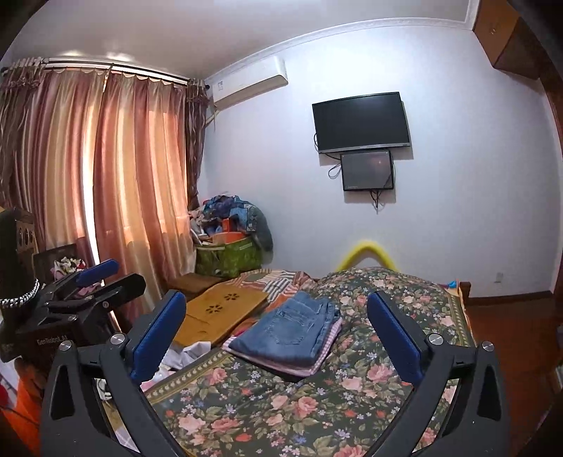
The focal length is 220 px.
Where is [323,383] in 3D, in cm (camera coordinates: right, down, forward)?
(10.9, 33.7, 39.5)

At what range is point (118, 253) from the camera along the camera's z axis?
4.333ft

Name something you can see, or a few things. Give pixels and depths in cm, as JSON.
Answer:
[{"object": "curtains", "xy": [106, 176], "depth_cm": 127.9}, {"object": "wooden lap tray", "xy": [225, 309], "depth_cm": 93.3}, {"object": "folded pants", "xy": [294, 329], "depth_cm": 55.2}]

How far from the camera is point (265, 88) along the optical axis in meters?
1.746

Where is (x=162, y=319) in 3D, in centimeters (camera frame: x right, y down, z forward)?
(-5.4, 4.1, 8.8)

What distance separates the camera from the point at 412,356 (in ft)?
0.222

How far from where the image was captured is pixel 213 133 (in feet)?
7.181

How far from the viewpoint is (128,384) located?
0.046 m

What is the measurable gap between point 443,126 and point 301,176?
127.8 centimetres

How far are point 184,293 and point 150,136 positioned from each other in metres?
1.461

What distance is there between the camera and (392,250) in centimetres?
151.3

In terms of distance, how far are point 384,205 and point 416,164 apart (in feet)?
1.329

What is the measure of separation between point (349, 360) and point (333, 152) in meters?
1.455

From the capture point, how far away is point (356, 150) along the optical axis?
145.5 centimetres

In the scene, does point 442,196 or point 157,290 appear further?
point 157,290

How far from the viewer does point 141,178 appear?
5.171 ft

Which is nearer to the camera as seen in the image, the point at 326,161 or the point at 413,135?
the point at 413,135

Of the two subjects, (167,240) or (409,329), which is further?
(167,240)
